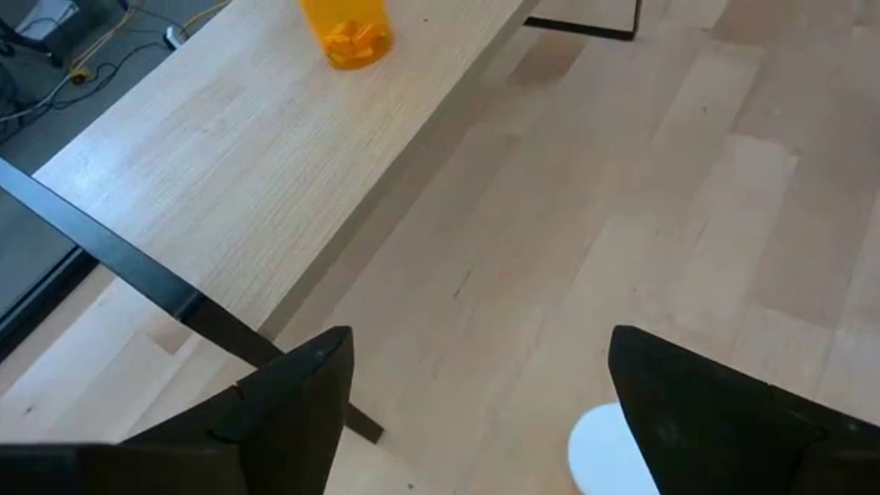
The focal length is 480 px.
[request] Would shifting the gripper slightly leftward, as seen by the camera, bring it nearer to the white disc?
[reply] no
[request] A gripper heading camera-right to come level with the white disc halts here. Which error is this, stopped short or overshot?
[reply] stopped short
